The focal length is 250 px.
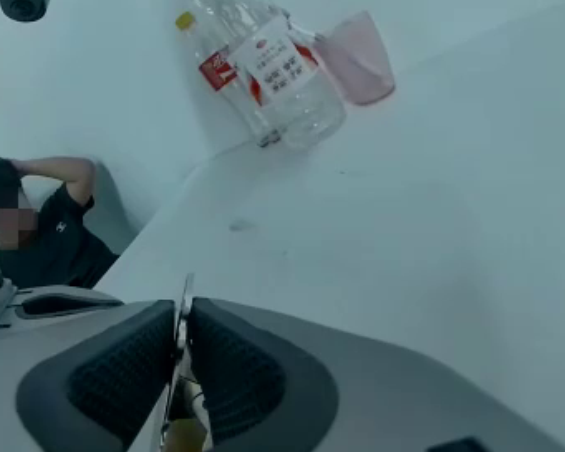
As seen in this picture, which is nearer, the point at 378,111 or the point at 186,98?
the point at 378,111

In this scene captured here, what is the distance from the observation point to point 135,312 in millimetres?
86

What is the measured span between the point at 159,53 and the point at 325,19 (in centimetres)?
29.4

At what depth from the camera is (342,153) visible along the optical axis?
269 millimetres

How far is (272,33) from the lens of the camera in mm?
224

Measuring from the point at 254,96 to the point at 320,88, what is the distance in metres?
0.081

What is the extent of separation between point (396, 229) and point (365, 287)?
45mm

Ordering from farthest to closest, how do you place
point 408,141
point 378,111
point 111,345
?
point 378,111 → point 408,141 → point 111,345

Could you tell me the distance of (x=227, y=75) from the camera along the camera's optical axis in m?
0.309

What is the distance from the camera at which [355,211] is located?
0.206 m

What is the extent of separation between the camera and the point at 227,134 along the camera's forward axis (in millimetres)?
433

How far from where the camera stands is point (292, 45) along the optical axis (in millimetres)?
239

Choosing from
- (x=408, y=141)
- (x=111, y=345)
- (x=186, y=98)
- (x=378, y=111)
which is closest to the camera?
(x=111, y=345)

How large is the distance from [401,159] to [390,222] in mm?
67

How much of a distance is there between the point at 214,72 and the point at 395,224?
30.0 cm

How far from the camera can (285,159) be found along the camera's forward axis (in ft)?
1.070

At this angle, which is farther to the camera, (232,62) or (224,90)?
(224,90)

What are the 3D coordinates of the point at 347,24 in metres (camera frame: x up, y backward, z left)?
(0.248, -0.275, -0.104)

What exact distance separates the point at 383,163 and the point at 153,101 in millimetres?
441

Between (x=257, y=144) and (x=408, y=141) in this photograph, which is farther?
(x=257, y=144)

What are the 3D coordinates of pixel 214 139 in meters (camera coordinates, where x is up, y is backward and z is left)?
(0.162, -0.443, 0.122)

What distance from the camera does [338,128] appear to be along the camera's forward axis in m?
0.308

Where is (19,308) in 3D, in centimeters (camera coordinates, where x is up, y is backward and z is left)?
(-8.4, -13.1, 20.5)
